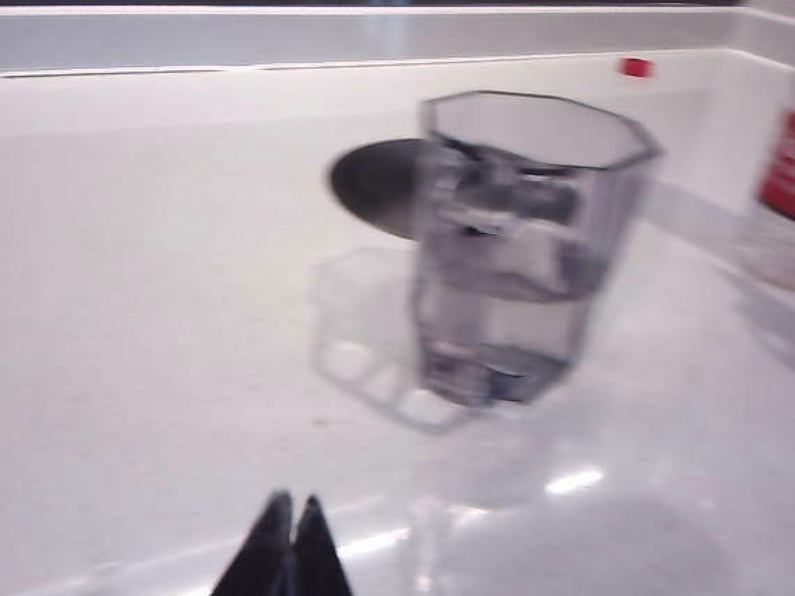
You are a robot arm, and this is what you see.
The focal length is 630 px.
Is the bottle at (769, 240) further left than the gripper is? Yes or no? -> No
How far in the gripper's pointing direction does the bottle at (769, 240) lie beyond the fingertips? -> 0.283 m
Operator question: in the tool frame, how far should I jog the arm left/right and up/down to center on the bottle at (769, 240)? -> Right by 0.254 m and down by 0.095 m
